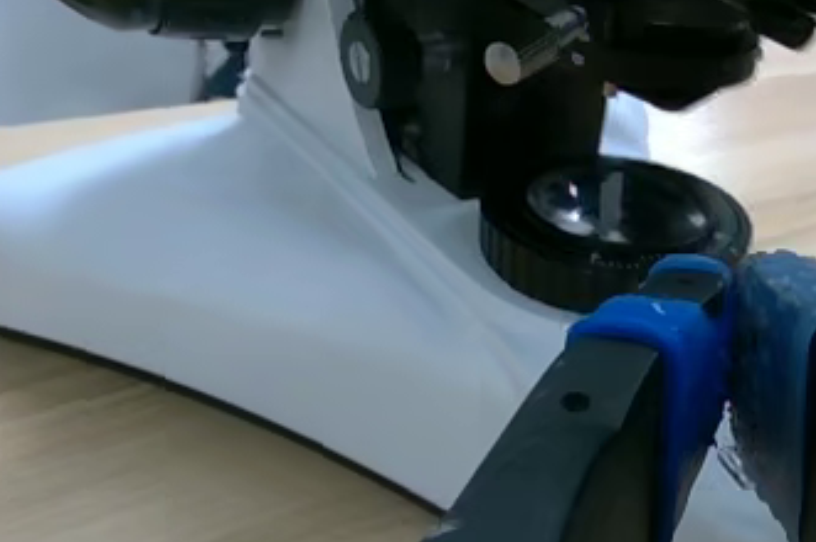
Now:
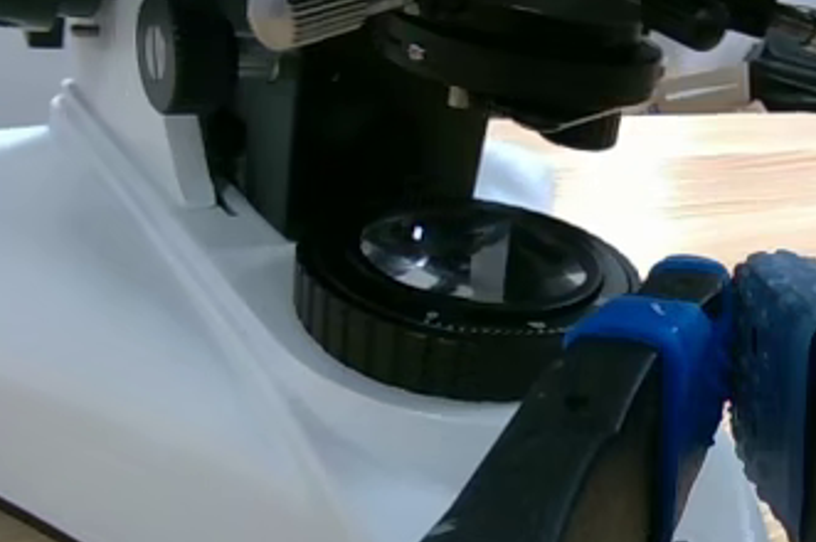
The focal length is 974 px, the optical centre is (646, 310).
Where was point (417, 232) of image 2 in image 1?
[573, 189]
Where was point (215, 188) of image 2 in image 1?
[396, 160]
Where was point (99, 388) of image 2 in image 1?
[338, 324]
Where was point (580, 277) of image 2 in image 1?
[699, 219]
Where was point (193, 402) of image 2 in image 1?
[413, 331]
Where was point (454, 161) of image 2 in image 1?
[584, 124]
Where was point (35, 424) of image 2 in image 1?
[288, 355]
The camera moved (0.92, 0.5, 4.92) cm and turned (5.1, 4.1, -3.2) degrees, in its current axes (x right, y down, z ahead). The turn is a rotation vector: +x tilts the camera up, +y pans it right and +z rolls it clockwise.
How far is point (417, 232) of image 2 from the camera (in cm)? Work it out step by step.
Match in image 1: (573, 189)
Lens distortion: small
With the camera's turn undone = (573, 189) rotated by (-5.1, -4.1, 3.2) degrees = (508, 270)
Parallax in x = 508 - 417 = 91 px
Pixels from centre = 508 - 646 = -138 px
Depth = (focal length * move right - pixels from centre * move ahead) / parallax = (974 * 0.92 - (-138) * 4.92) / 91 = (896.08 - (-678.96)) / 91 = 1575.04 / 91 = 17.3 cm
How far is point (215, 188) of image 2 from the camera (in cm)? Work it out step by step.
Match in image 1: (396, 160)
Lens distortion: small
With the camera's turn undone = (396, 160) rotated by (-5.1, -4.1, 3.2) degrees = (330, 230)
Parallax in x = 330 - 215 = 115 px
Pixels from centre = 330 - 646 = -316 px
Depth = (focal length * move right - pixels from centre * move ahead) / parallax = (974 * 0.92 - (-316) * 4.92) / 115 = (896.08 - (-1554.72)) / 115 = 2450.8 / 115 = 21.3 cm
